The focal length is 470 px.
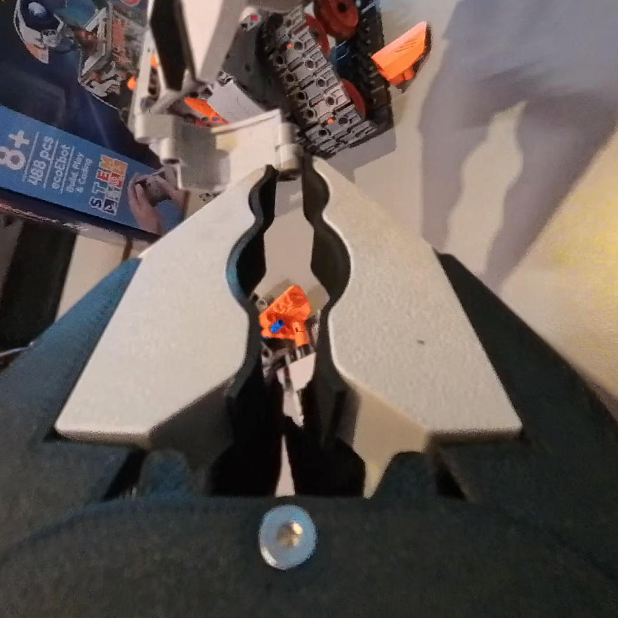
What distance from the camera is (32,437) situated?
2.60 inches

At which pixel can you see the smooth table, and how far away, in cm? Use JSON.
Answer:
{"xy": [578, 349], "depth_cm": 19.7}

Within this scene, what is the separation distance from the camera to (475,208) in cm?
23.2

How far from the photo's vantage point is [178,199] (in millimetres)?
426

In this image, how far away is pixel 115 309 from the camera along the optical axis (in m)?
0.082

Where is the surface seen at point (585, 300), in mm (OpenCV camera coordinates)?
(112, -7, 197)

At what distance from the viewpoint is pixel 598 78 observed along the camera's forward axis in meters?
0.197

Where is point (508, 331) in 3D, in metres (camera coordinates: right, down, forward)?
(0.033, 0.002, 0.082)

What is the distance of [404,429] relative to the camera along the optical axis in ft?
0.227

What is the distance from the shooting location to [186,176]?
0.158 metres

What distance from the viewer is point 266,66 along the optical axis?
0.253 metres

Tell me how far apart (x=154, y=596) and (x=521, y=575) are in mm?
36

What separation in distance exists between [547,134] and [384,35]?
0.469 ft
